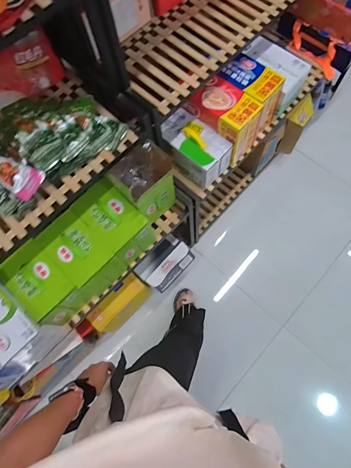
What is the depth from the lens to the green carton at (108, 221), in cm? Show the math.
Opposite edges: (83, 194), (141, 253)
Physical span parallel to the image plane ≈ 26.5 cm
Span in pixels = √((141 - 83)² + (253 - 194)²) = 83 px
Focal length ≈ 300 px
Depth = focal length × physical span / span in pixels = 300 × 26.5 / 83 = 95.8 cm
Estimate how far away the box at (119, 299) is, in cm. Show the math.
Opposite edges: (142, 281), (95, 329)
Physical span parallel to the image plane ≈ 28.3 cm
Span in pixels = √((142 - 95)² + (329 - 281)²) = 67 px
Depth = focal length × physical span / span in pixels = 300 × 28.3 / 67 = 126.7 cm
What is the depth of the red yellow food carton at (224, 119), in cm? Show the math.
Opposite edges: (203, 84), (252, 144)
Physical span parallel to the image plane ≈ 26.9 cm
Span in pixels = √((252 - 203)² + (144 - 84)²) = 77 px
Depth = focal length × physical span / span in pixels = 300 × 26.9 / 77 = 104.8 cm
